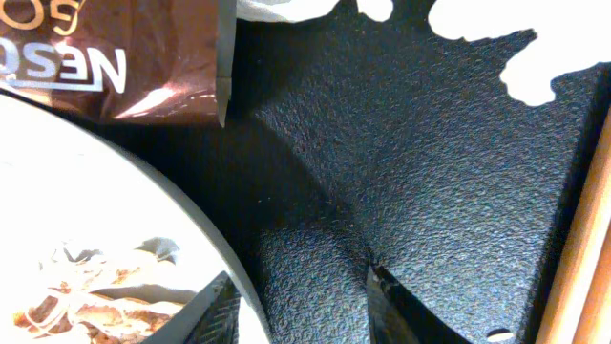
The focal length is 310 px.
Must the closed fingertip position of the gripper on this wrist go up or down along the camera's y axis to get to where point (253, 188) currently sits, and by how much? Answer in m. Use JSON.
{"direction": "up", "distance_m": 0.029}

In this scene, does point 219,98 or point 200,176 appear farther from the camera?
point 200,176

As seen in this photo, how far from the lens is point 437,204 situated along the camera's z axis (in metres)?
0.09

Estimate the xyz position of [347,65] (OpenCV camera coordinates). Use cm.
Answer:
(1.2, -3.0, 8.7)

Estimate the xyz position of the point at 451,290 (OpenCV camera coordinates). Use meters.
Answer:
(0.046, 0.038, 0.098)

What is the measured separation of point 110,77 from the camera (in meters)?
0.07

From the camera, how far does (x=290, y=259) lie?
102 millimetres

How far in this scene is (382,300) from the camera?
75 millimetres

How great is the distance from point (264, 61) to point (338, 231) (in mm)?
56

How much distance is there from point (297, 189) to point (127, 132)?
2.22 inches

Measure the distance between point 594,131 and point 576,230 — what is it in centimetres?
2.9

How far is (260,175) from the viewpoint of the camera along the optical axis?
97 millimetres

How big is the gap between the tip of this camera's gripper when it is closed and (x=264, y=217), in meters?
0.02

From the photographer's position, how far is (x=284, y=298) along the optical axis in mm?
105

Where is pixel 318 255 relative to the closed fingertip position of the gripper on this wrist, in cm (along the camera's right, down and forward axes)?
(0.5, -0.7, 0.6)

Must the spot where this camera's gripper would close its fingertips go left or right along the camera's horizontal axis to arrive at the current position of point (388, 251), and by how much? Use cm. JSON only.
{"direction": "right", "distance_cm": 2.7}

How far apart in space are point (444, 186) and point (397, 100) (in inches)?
1.14

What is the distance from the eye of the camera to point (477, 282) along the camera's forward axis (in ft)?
0.32

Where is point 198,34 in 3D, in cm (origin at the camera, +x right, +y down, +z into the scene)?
(-2.5, -3.2, 7.0)

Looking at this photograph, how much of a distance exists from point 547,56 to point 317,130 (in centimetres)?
6.4

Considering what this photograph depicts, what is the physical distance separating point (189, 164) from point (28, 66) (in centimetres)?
4.5

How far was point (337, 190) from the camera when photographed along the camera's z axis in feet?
0.31

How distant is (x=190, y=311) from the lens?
6.5 cm

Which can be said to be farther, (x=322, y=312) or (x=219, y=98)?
(x=322, y=312)

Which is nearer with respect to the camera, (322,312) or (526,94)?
(526,94)
